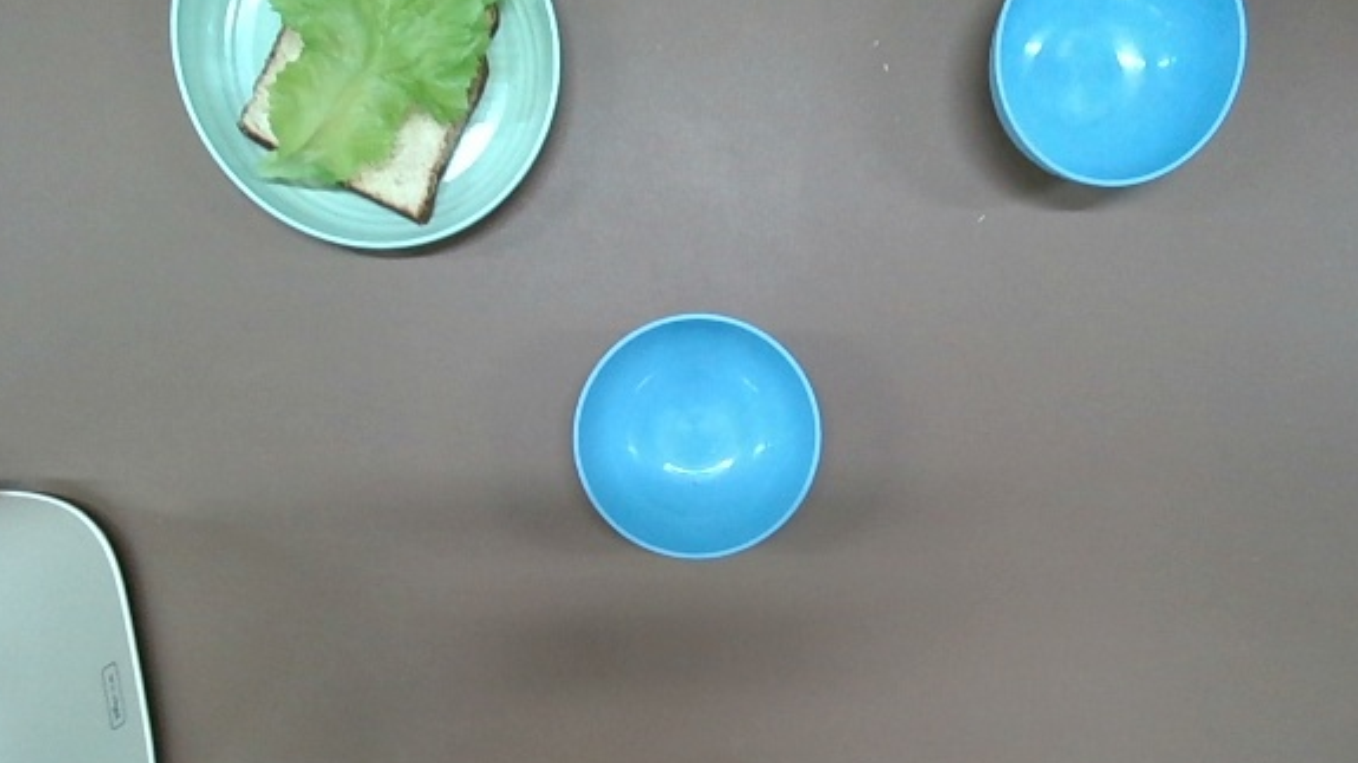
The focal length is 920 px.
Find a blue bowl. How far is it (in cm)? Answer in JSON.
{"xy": [697, 421], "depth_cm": 53.9}
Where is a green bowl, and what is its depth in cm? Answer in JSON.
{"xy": [225, 24], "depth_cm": 48.4}
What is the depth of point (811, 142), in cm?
52.2
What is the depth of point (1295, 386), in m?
0.566
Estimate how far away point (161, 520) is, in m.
0.543
